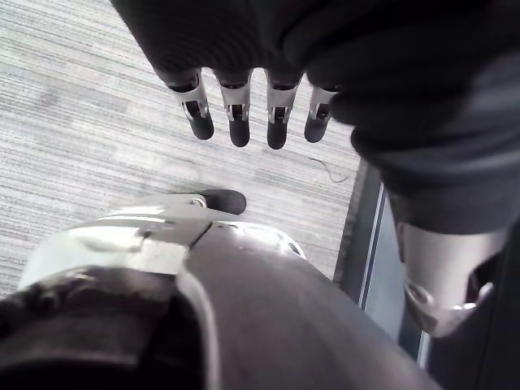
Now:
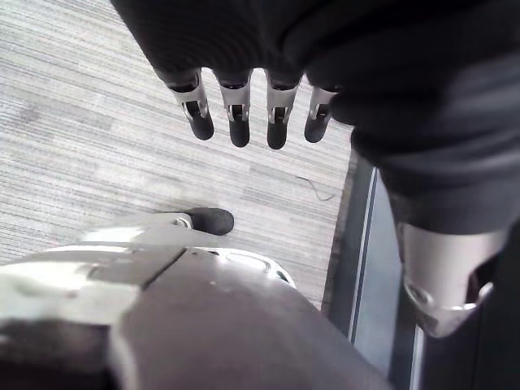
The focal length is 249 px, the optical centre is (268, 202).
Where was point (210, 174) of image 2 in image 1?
[222, 156]
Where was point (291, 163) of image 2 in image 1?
[304, 144]
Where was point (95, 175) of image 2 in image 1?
[113, 157]
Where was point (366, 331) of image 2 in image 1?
[375, 311]
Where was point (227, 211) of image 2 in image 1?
[240, 193]
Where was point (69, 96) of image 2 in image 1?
[85, 79]
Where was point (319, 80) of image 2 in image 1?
on the gripper
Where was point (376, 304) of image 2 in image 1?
[386, 285]
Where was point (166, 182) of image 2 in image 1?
[180, 164]
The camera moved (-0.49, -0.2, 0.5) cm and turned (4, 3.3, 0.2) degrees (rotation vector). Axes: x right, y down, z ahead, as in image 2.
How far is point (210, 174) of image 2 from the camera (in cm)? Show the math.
Same point in image 1: (222, 156)
Lens distortion: small
With the camera's turn undone = (222, 156) rotated by (-4, -3.3, -0.2) degrees = (207, 174)
Parallax in x = 207 - 210 = -3 px, too small to triangulate
Depth ≈ 58.6 cm
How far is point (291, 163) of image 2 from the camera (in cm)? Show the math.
Same point in image 1: (304, 144)
Lens distortion: small
With the camera's turn undone = (304, 144) rotated by (-4, -3.3, -0.2) degrees = (289, 162)
Parallax in x = 289 - 291 = -2 px, too small to triangulate
Depth ≈ 63.8 cm
